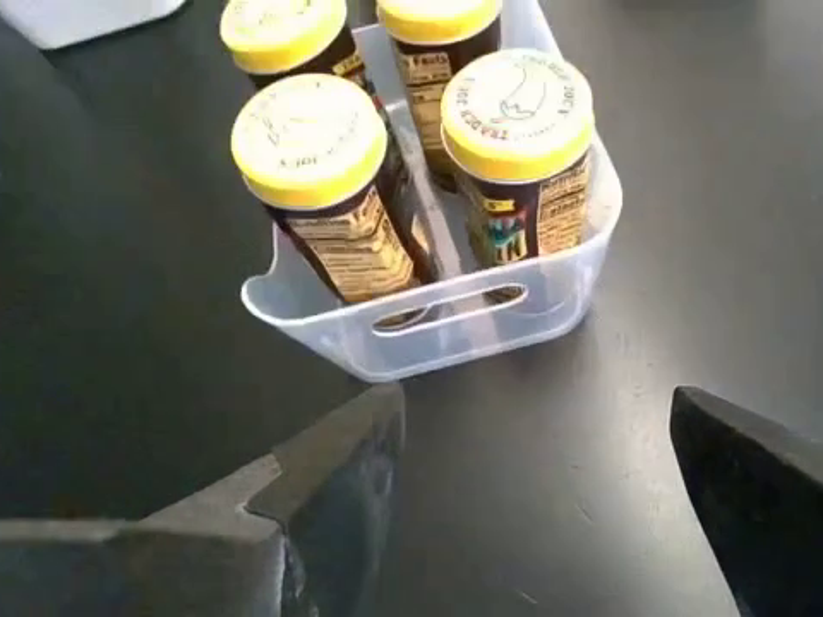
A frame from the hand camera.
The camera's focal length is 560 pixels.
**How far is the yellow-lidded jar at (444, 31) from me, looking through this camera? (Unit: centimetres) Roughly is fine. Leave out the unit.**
21

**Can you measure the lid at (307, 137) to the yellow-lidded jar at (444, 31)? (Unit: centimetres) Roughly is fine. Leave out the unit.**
7

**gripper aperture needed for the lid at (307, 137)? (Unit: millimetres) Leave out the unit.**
47

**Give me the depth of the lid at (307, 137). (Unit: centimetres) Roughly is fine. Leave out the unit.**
18

